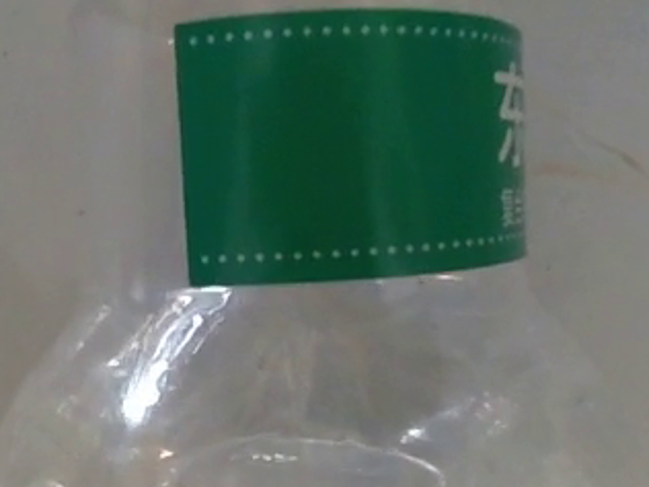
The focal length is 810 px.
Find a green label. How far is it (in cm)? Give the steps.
Location: (352, 140)
Opposite edges: (346, 11), (360, 278)
Apparent size = √((360 - 346)² + (278 - 11)²) = 267 px
True size ≈ 2.5 cm
Depth = focal length · true size / apparent size = 810 · 2.5 / 267 = 7.6 cm
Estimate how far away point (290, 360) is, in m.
0.095
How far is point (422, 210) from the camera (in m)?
0.079
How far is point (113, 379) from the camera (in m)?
0.096
